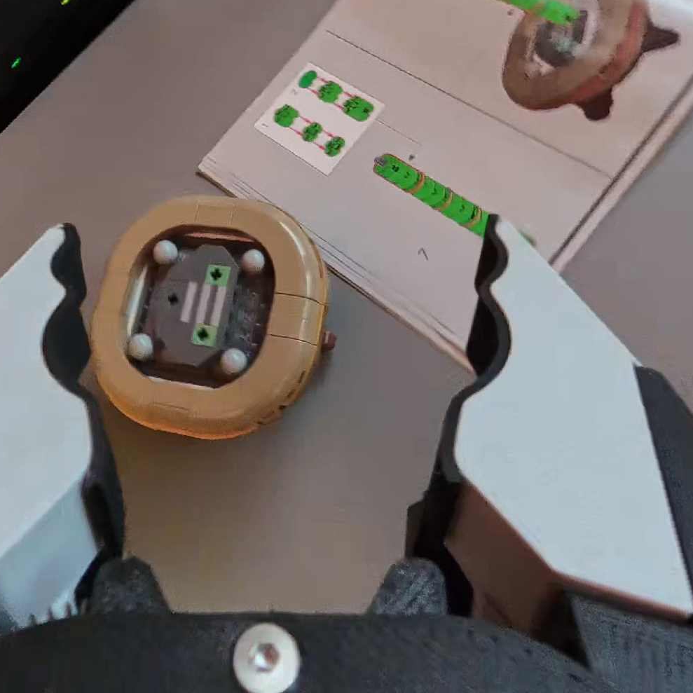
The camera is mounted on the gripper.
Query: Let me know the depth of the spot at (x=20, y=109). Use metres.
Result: 0.326 m
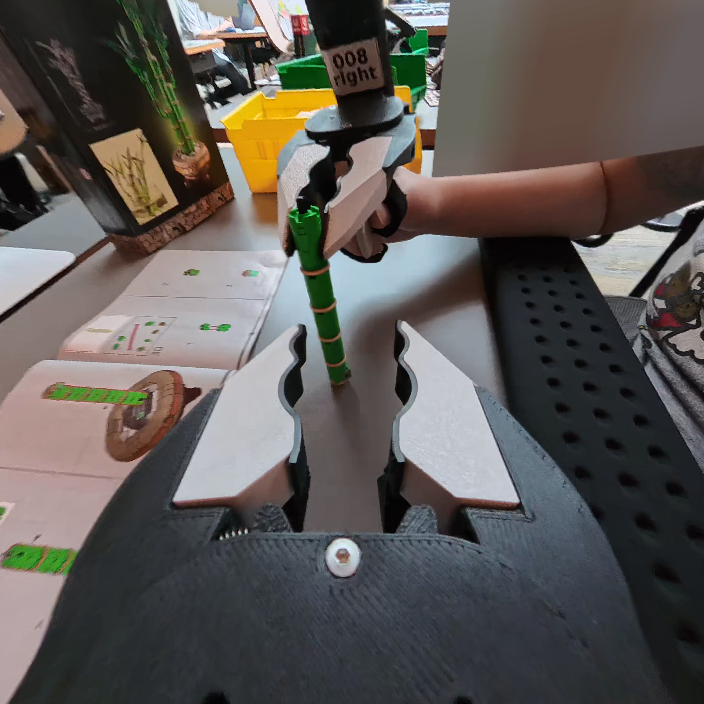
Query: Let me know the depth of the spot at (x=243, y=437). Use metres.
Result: 0.077 m
